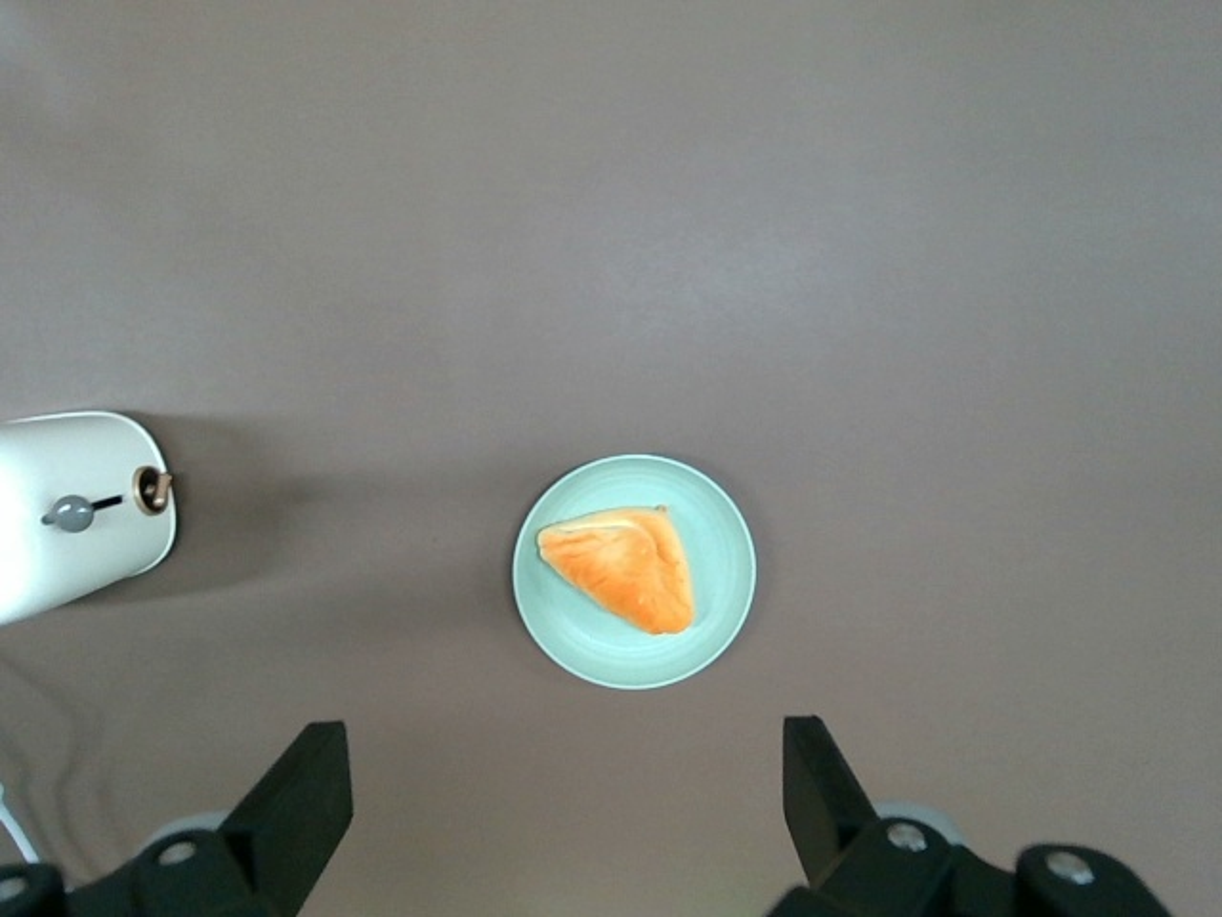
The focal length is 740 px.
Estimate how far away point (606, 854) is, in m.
0.665
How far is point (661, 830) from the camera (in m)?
0.663
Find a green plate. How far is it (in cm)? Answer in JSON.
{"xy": [596, 644], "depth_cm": 62.5}
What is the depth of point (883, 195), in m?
0.591
